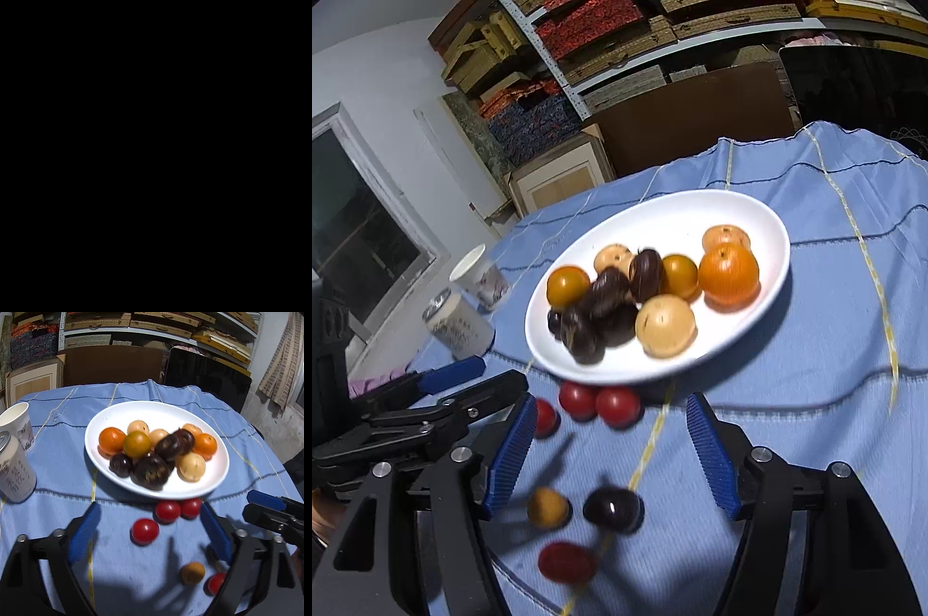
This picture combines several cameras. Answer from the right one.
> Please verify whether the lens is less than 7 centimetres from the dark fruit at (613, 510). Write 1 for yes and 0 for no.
0
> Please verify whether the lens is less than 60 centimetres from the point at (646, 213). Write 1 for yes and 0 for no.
1
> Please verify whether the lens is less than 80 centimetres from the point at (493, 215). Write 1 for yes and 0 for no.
0
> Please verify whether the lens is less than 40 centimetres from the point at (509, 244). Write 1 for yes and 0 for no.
0
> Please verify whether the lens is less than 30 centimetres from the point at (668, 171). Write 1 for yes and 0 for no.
0
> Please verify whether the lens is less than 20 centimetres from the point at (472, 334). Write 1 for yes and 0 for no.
0
